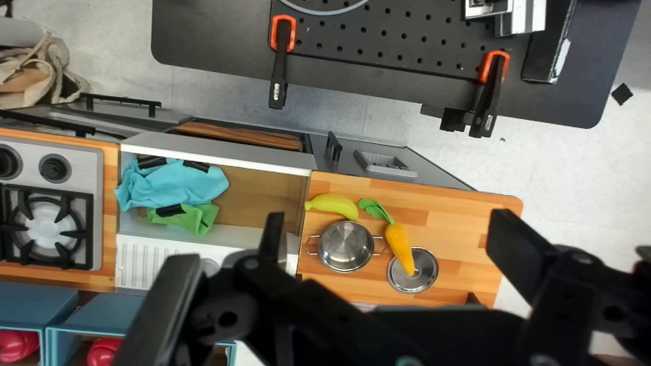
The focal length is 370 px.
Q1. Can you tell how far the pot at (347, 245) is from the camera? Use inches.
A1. 27.3 inches, roughly.

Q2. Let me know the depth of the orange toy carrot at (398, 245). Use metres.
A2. That's 0.677 metres.

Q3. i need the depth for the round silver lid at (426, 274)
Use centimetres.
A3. The depth is 72.6 centimetres.

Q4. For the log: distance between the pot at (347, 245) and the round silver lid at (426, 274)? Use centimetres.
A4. Best guess: 17.3 centimetres.

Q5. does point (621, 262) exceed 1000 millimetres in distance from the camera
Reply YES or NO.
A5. YES

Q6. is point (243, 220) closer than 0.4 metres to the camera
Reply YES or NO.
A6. NO

